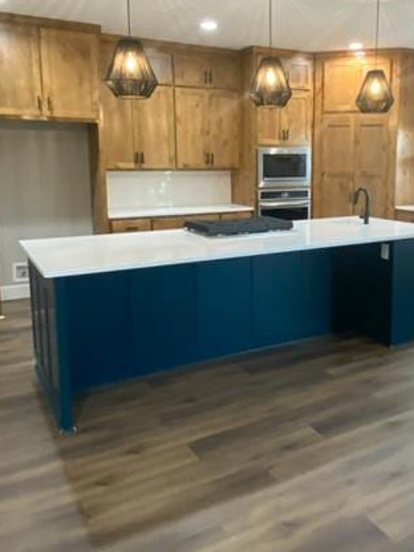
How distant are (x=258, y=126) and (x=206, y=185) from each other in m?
0.95

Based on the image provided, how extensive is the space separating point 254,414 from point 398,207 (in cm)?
351

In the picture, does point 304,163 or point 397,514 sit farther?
point 304,163

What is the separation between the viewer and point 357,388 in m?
3.12

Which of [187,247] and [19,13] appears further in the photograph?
[19,13]

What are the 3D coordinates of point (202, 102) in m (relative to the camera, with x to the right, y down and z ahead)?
(-0.04, -1.89, 5.45)

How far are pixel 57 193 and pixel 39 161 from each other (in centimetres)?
35

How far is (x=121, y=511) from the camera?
7.26 ft

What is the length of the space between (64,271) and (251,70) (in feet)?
12.2

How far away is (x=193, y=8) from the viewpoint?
398 cm

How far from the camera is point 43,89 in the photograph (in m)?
4.54

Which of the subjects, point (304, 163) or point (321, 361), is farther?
point (304, 163)

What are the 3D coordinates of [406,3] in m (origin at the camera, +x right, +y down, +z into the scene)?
(1.54, -2.11, 3.62)

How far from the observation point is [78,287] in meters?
3.05

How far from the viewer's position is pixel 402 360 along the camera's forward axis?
11.4ft

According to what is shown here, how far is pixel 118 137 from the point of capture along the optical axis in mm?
5182

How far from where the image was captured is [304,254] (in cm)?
364

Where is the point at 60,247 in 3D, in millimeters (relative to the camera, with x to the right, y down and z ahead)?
(-857, -181, 3164)

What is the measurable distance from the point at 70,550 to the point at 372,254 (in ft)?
8.74

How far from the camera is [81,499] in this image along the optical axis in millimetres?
2306

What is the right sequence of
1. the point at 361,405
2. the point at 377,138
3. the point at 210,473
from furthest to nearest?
the point at 377,138, the point at 361,405, the point at 210,473

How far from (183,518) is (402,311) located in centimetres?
228

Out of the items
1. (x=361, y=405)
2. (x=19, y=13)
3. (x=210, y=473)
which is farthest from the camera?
(x=19, y=13)
